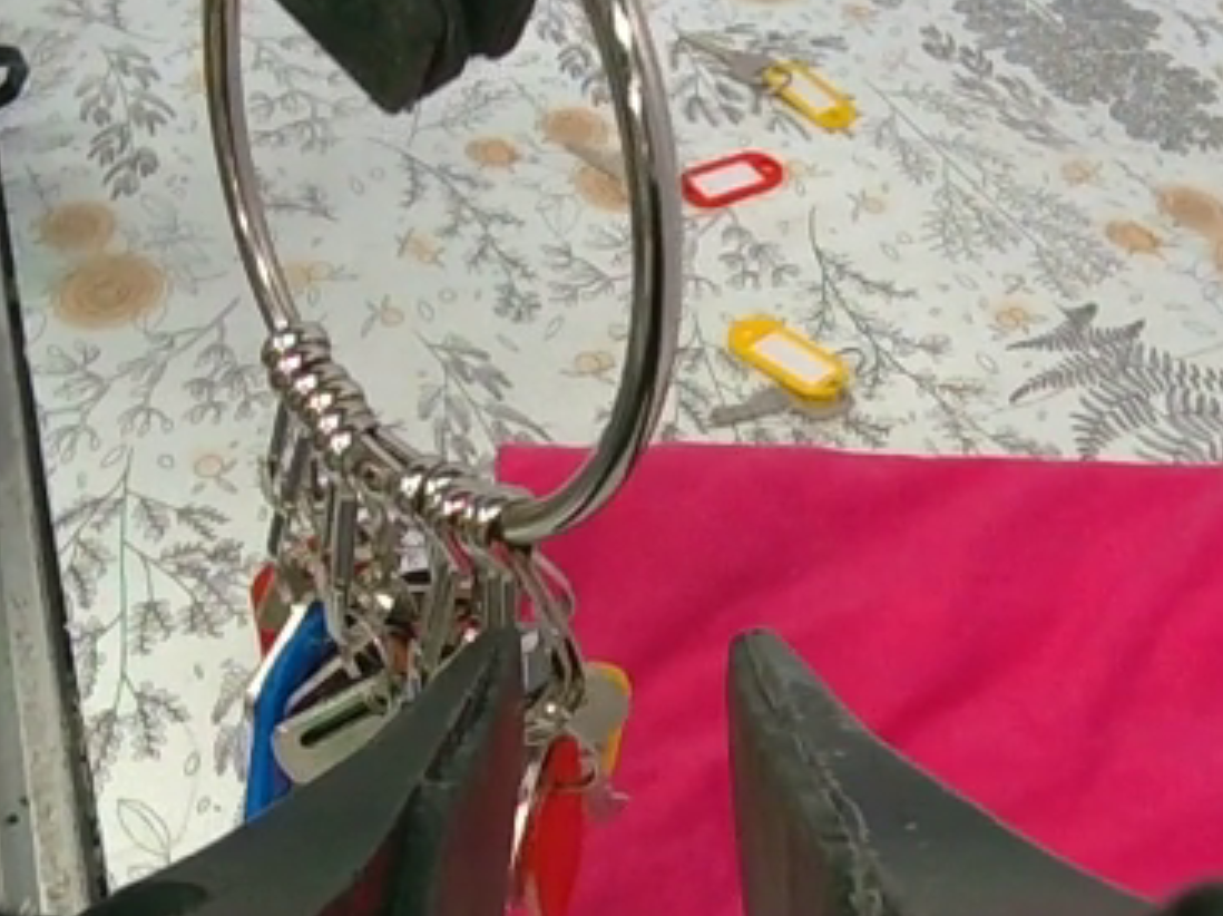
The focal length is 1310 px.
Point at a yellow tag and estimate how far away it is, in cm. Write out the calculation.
Pixel: (766, 346)
Endpoints: (732, 325), (841, 390)
Apparent span = √((841 − 732)² + (390 − 325)²) = 127 px
Actual span ≈ 4.8 cm
Depth = focal length × actual span ÷ apparent span = 1310 × 4.8 ÷ 127 = 49.5 cm
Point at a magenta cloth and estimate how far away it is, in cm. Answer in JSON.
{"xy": [1197, 673], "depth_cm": 37.3}
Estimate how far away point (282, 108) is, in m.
0.545
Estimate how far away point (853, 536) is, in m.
0.396
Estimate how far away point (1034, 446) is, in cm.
45.0
